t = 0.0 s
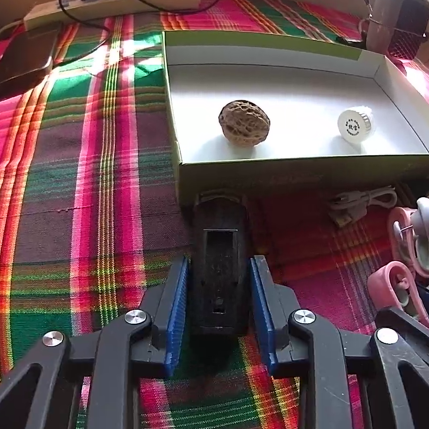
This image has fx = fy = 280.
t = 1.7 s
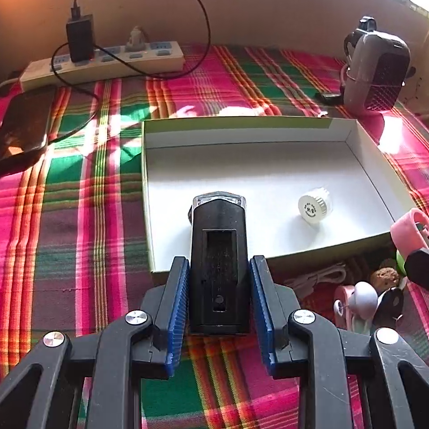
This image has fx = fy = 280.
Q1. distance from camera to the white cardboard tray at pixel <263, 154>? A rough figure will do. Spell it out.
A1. Twenty-eight centimetres.

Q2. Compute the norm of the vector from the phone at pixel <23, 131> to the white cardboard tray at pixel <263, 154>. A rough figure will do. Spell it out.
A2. Twenty-seven centimetres.

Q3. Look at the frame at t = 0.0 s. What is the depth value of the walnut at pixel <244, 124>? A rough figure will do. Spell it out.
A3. Sixteen centimetres.

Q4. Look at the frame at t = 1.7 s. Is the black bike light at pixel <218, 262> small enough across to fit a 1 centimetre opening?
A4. No.

